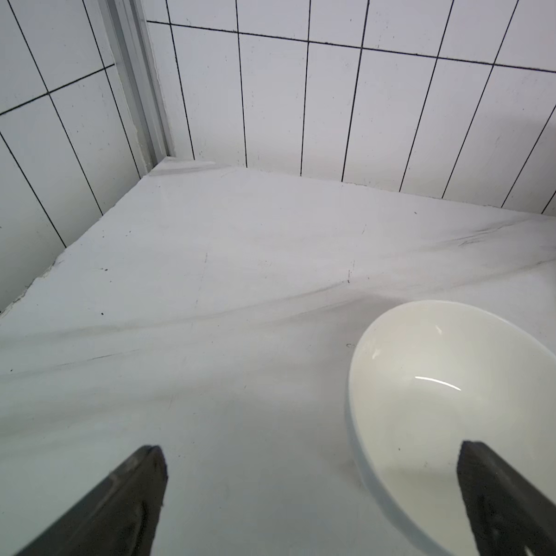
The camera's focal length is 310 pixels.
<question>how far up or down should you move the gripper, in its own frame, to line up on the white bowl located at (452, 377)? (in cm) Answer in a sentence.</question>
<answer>The gripper's vertical error to the white bowl located at (452, 377), expressed in its own frame, is 4.5 cm down.</answer>
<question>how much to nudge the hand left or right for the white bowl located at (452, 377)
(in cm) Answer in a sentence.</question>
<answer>The off-center distance of the white bowl located at (452, 377) from the gripper centerline is 9.0 cm right.</answer>
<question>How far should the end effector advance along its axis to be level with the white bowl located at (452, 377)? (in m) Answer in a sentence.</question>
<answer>The gripper's remaining advance to be level with the white bowl located at (452, 377) is 0.079 m.</answer>
